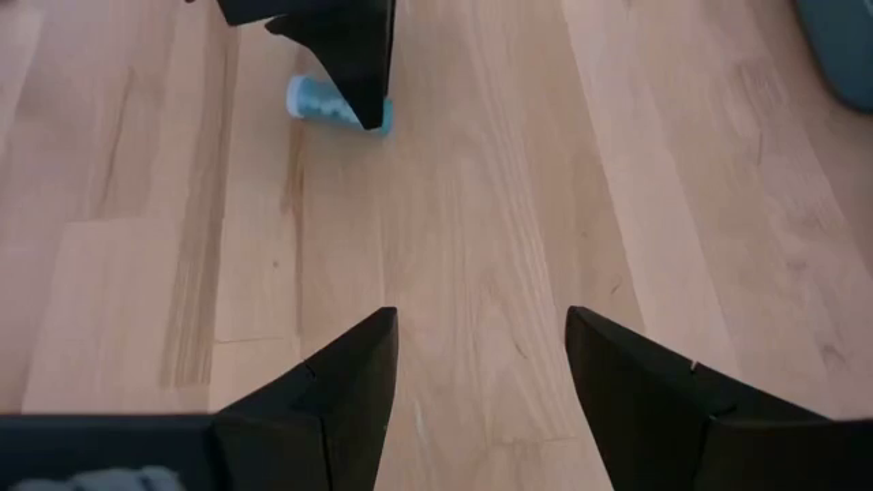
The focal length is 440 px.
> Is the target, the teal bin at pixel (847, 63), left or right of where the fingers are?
right
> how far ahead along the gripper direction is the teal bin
8.2in
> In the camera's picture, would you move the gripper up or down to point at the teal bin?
up
